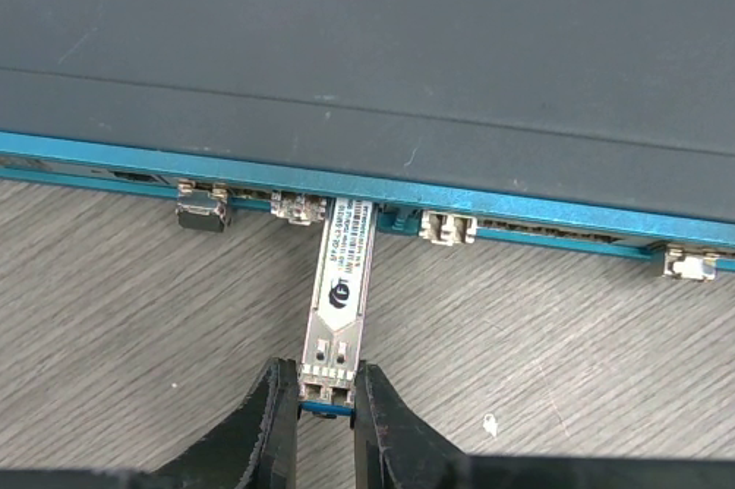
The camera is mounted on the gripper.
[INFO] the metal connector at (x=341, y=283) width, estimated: 1.2 centimeters
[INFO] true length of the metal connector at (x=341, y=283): 4.9 centimeters
